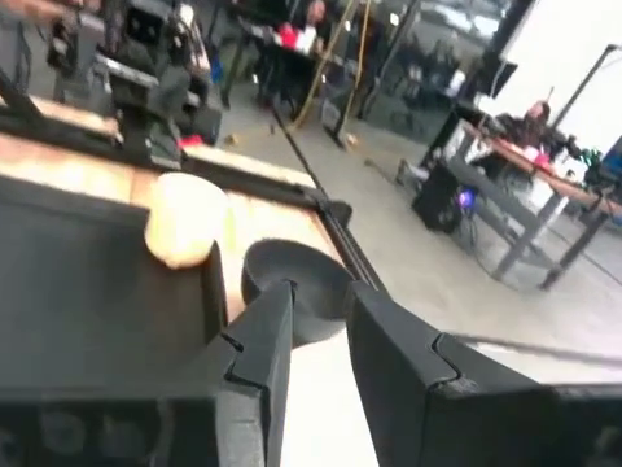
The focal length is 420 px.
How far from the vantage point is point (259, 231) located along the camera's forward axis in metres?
0.688

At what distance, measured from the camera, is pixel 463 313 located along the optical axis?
9.121 ft

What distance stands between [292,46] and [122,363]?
4231 mm

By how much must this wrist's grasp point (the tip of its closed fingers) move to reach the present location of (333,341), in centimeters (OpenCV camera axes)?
(2.2, 11.0, 39.6)

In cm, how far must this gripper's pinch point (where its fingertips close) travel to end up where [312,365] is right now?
37.7

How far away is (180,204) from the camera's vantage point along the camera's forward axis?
1.587 feet

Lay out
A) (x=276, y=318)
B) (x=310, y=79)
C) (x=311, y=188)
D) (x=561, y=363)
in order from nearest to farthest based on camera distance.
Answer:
(x=276, y=318)
(x=311, y=188)
(x=561, y=363)
(x=310, y=79)

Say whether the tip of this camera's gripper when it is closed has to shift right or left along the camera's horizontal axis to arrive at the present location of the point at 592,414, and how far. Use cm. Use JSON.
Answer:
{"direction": "right", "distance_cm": 2.1}

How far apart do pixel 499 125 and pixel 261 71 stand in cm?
247.4

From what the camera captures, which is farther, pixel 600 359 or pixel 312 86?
pixel 312 86

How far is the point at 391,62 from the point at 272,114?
1542 mm

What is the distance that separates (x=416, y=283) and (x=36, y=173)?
2.589 m

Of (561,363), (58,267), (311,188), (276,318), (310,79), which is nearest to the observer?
(276,318)

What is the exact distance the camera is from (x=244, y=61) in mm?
4505

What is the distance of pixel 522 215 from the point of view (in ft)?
11.475

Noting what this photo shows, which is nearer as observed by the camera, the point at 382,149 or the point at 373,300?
the point at 373,300

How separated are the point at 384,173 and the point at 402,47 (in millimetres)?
1498

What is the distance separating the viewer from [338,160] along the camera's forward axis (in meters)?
4.550

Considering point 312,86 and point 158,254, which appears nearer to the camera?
point 158,254

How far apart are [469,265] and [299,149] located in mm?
1955

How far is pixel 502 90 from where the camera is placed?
4.121 meters

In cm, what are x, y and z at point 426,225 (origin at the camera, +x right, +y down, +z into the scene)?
(105.1, -7.8, 394.3)

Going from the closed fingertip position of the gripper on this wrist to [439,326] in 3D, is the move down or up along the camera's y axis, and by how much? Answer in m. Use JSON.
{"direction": "down", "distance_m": 0.523}

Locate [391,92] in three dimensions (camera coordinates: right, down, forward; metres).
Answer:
(0.966, -1.693, 5.157)

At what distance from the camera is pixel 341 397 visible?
1.480 ft

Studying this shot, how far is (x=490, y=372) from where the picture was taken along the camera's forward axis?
0.063 meters

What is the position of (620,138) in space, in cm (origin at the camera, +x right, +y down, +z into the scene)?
(288.5, -89.2, 411.1)
